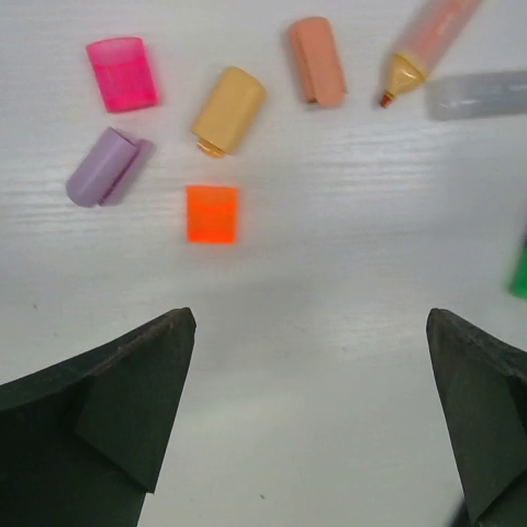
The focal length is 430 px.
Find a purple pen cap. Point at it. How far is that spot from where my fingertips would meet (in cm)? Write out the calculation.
Where the fingertips would meet: at (310, 316), depth ≈ 14.9 cm
Purple pen cap: at (115, 159), depth ≈ 20.8 cm
Forward = object depth - fingertip depth = 20.8 - 14.9 = 5.9 cm
Right of the fingertips ≈ -9.7 cm
Down from the fingertips ≈ -7.0 cm
Total distance = √(forward² + right² + down²) = √(5.9² + (-9.7)² + (-7.0)²) = 13.3 cm
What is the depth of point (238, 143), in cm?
23.4
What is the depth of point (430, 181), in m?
0.258
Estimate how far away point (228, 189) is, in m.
0.228
